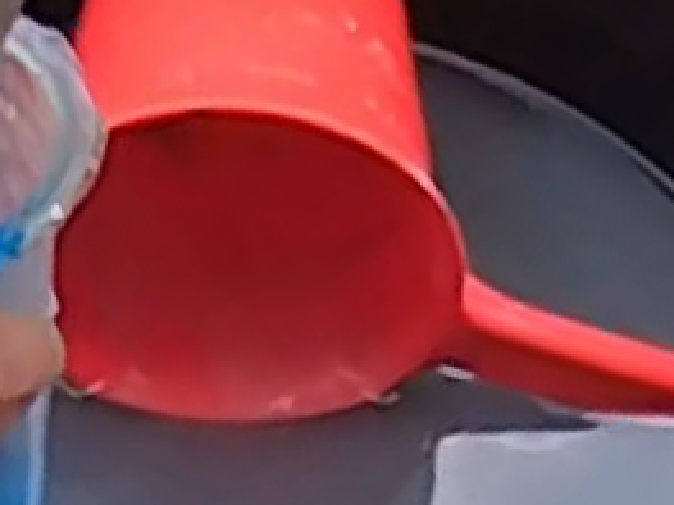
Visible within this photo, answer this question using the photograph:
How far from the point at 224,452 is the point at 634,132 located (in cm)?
19.0

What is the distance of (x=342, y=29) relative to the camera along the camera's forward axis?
60.5 cm

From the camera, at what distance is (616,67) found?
27.03 inches

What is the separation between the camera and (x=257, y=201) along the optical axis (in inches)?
28.17

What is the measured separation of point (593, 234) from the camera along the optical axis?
2.301 ft

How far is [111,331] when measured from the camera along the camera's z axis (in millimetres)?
662

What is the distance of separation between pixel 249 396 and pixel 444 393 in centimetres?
6.7

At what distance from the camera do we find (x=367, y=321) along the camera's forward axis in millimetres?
668

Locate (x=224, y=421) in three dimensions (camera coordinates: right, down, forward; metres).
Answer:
(-0.038, 0.057, 0.648)

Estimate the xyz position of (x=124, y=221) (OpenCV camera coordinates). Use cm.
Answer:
(-7.8, -1.1, 70.4)

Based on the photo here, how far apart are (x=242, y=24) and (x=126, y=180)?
14.7cm

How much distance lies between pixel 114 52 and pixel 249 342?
121 millimetres

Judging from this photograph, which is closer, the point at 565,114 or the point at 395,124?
the point at 395,124

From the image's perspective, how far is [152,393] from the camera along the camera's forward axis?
25.62 inches

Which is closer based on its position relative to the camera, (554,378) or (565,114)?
(554,378)

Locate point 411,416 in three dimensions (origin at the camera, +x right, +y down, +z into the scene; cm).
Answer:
(2.5, 5.5, 64.4)

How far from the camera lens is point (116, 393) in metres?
0.646

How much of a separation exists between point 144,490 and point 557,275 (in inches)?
7.03

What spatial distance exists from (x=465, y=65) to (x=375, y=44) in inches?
3.69

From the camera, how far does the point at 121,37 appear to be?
1.991ft
